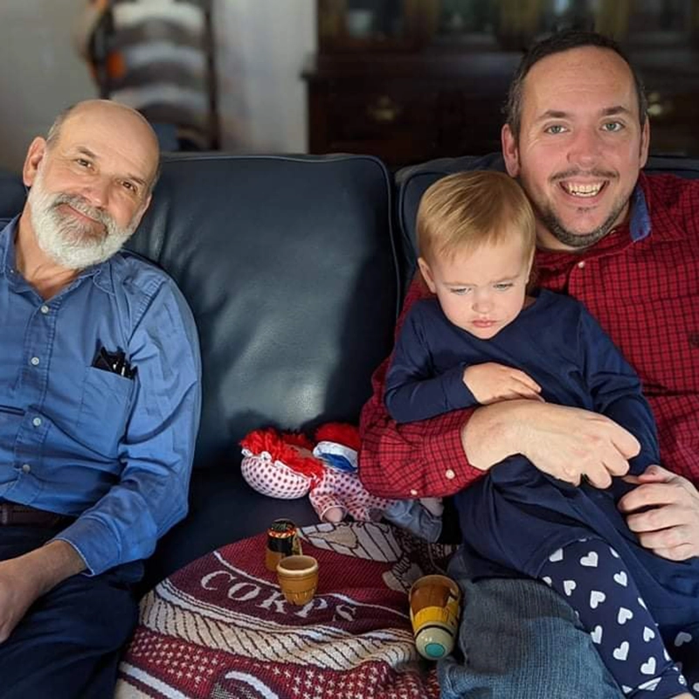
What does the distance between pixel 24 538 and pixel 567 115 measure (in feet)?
3.79

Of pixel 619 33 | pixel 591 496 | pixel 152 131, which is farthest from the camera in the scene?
pixel 619 33

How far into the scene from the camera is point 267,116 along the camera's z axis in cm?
447

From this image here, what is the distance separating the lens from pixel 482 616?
1.29m

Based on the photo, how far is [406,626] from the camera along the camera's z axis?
4.50 ft

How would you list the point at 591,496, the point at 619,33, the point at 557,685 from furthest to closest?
the point at 619,33 → the point at 591,496 → the point at 557,685

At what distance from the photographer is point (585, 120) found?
161 centimetres

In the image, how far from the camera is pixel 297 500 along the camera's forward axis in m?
1.71

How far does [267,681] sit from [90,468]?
534 mm

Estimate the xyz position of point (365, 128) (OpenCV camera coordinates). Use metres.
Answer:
(0.07, -0.94, 3.93)

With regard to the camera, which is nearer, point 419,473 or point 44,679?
point 44,679

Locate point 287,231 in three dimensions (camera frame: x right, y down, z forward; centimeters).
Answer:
(-12, -23, 179)

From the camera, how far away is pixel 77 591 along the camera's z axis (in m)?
1.37

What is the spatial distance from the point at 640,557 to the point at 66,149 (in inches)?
46.5

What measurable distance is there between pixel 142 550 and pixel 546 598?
2.14 feet

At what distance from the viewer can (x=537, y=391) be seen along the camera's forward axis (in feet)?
4.73

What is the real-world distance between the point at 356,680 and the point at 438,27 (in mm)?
3237

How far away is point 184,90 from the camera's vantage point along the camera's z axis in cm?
414

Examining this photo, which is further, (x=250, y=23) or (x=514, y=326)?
(x=250, y=23)

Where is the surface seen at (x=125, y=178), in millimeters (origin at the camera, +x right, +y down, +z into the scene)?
(-404, -308, 1659)

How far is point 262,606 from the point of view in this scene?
1.40 metres

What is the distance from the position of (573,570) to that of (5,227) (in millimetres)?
1156

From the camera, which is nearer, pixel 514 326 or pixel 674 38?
pixel 514 326
